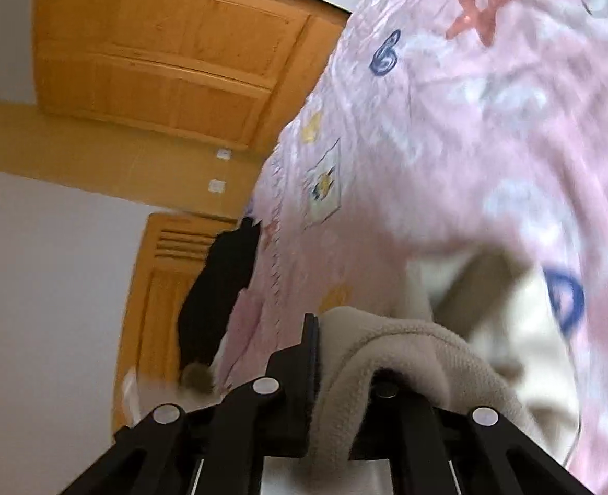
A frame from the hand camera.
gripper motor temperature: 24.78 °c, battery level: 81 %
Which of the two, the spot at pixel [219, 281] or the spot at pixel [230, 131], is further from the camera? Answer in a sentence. My answer is the spot at pixel [230, 131].
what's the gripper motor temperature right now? 24.78 °c
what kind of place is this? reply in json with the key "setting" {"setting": "bedroom"}
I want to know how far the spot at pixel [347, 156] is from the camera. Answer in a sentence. I'd estimate 65 cm.
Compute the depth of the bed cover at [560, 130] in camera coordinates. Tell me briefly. 22 cm from the camera.
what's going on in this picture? a black gripper is at a beige cloth over a pink printed bedspread, with wooden doors and a pale wall behind, all seen at a tilt.
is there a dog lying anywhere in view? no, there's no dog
